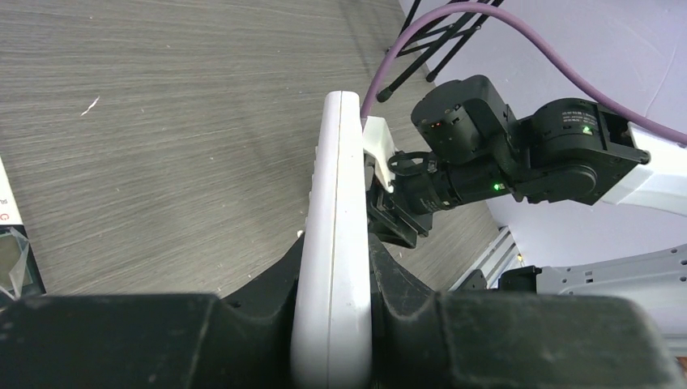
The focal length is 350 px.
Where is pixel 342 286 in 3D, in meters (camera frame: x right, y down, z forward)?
(0.000, 0.020, 0.076)

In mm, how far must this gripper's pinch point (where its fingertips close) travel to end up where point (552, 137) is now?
230

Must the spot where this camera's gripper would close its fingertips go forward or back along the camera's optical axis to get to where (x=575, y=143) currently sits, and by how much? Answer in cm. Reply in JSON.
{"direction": "forward", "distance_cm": 12.0}

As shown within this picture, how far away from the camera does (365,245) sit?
9.1 centimetres

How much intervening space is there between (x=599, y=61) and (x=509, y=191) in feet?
1.63

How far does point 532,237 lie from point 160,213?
30.11 inches

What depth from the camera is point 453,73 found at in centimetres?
78.9

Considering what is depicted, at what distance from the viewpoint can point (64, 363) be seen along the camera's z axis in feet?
0.10

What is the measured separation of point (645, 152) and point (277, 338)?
32.2cm

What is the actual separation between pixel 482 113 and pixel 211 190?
0.888ft

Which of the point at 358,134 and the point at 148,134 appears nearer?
the point at 358,134

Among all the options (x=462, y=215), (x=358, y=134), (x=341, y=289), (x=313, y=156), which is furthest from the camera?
(x=462, y=215)

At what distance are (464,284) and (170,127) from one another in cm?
52.6

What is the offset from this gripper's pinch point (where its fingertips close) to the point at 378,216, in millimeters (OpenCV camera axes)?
(41, 5, 230)

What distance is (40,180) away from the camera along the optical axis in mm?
272

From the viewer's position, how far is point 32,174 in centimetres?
27.0

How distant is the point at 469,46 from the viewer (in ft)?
2.47

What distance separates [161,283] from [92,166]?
11.7 centimetres

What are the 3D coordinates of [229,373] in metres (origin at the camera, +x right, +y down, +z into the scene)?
(-0.016, 0.025, 0.049)

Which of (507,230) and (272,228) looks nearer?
(272,228)

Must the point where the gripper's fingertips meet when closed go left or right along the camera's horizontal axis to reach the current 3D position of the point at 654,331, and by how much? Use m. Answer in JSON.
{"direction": "right", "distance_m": 0.032}

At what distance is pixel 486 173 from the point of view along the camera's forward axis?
32.2cm

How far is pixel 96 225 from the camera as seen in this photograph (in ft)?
0.94

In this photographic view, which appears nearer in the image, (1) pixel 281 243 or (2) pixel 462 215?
(1) pixel 281 243

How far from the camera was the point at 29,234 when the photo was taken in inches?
10.15

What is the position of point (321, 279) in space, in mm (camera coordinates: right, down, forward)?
(-5, 19, 77)

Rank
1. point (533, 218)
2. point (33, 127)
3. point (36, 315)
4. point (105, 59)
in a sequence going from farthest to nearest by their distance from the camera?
point (533, 218) > point (105, 59) > point (33, 127) > point (36, 315)
